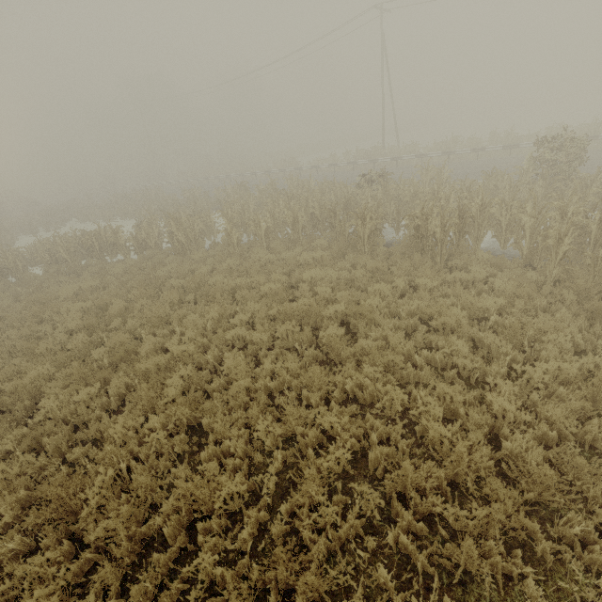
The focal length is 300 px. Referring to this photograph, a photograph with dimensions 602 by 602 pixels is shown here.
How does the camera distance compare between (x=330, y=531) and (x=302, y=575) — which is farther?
(x=330, y=531)

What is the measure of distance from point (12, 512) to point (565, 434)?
8337 millimetres

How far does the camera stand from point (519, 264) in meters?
8.55

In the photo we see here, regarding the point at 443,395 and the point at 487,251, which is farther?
the point at 487,251

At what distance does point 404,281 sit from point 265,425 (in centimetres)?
592

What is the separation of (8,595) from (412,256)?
33.7 feet

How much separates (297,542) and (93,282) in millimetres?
12160

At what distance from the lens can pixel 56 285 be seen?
13.4 metres

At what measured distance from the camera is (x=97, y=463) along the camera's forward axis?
5.42m

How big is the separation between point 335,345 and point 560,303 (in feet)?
16.4

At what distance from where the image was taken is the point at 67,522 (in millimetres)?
4469

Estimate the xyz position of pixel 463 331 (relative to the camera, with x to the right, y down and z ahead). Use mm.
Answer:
(3592, 677, 6664)

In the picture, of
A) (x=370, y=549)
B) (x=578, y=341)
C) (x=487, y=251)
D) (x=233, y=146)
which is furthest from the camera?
(x=233, y=146)

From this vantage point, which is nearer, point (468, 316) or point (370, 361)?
point (370, 361)

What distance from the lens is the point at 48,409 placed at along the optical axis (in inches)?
253

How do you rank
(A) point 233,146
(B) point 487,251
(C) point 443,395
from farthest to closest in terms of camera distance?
(A) point 233,146 → (B) point 487,251 → (C) point 443,395

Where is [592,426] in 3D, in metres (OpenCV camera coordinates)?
(4.15, 1.79, 4.29)

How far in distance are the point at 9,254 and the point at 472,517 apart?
70.6ft

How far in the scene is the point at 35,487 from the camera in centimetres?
496

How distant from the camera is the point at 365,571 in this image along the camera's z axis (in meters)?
3.53
